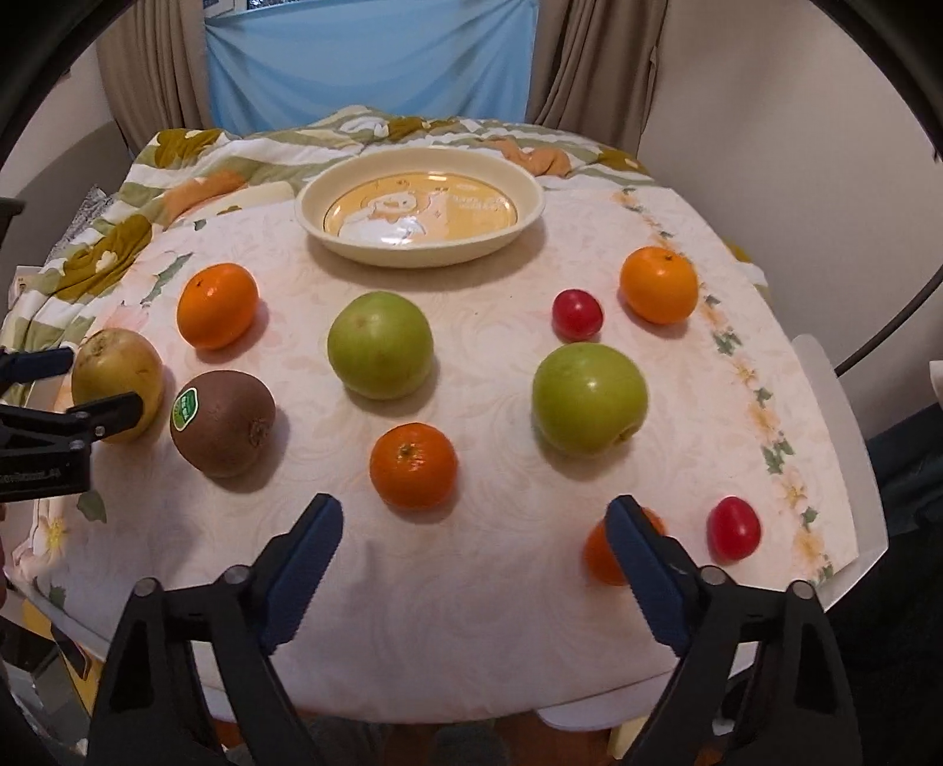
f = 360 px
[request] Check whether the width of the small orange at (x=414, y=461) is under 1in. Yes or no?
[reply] no
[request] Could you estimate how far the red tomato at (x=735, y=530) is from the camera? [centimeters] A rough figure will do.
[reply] 14
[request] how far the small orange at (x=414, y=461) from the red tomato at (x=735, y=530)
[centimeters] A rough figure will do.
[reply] 16
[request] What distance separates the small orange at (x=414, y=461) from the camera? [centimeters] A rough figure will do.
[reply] 14
